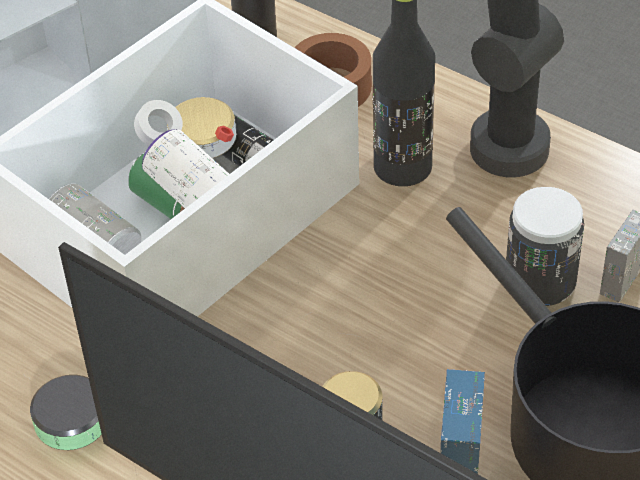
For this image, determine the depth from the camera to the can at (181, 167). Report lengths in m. 1.9
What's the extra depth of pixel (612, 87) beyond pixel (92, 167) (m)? 1.4
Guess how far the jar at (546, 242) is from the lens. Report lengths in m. 1.8
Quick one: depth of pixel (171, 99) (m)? 2.1
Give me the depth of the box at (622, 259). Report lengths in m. 1.9
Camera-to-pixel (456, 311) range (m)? 1.9
